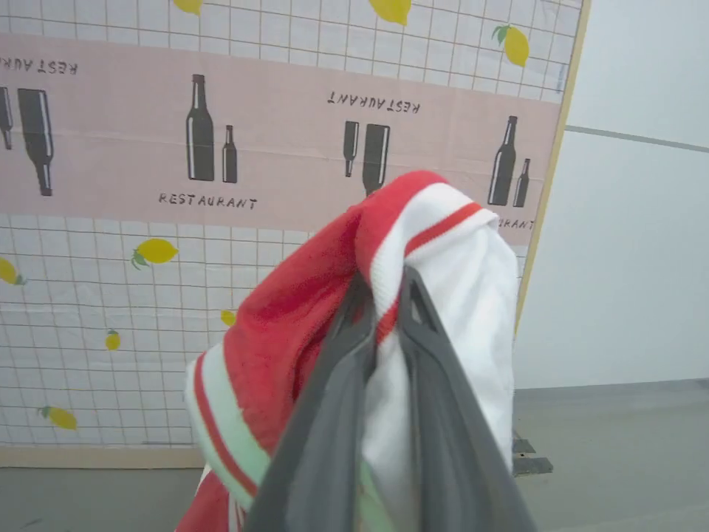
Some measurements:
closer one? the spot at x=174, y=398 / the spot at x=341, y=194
The spot at x=341, y=194, I think.

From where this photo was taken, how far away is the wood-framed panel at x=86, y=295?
0.726 meters, roughly.

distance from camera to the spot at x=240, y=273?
It's roughly 0.746 meters from the lens.

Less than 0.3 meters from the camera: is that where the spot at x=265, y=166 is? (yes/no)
No.

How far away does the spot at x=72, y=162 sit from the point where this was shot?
0.638 meters from the camera.

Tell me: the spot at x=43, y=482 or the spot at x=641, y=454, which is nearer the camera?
the spot at x=43, y=482

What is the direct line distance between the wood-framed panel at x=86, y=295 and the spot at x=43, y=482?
Roughly 0.496 meters in a straight line.

